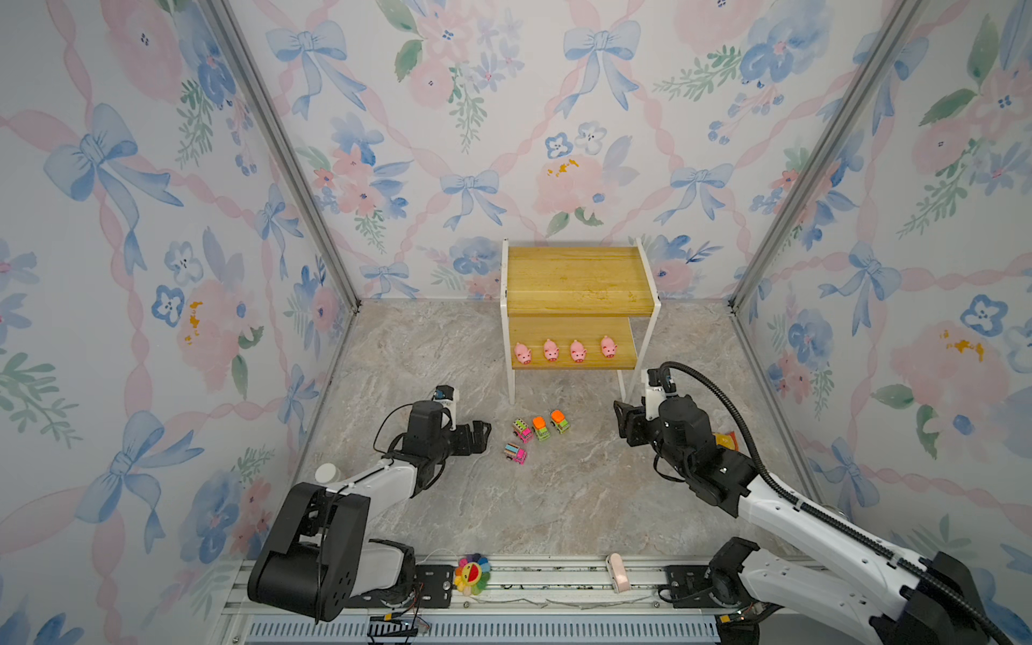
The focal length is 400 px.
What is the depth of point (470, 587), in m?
0.747
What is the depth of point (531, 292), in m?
0.785
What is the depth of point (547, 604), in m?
0.741
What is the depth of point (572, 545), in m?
0.807
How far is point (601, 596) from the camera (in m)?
0.749
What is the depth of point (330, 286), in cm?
114.6
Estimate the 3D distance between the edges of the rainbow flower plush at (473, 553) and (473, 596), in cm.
7.0
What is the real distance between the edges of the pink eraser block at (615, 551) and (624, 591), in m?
0.072
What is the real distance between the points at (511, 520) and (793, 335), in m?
0.825
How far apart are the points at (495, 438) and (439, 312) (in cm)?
44.5
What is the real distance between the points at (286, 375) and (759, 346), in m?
1.264
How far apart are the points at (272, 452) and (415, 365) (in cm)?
37.5
